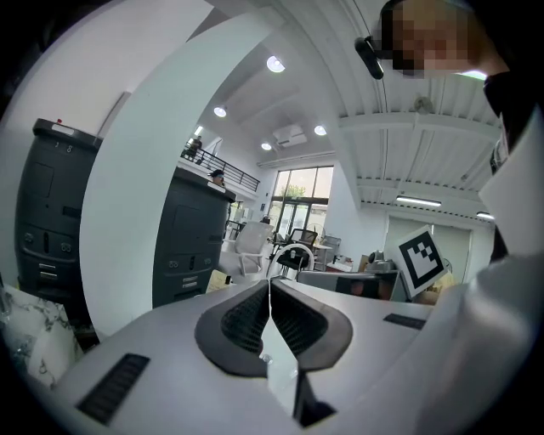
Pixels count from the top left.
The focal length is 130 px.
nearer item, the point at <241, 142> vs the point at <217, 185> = point at <217, 185>
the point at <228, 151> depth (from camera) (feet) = 18
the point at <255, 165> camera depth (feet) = 22
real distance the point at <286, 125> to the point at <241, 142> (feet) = 8
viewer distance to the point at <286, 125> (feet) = 15
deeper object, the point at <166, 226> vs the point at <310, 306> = point at <166, 226>
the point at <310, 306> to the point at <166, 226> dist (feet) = 2
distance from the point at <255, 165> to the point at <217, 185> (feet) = 22
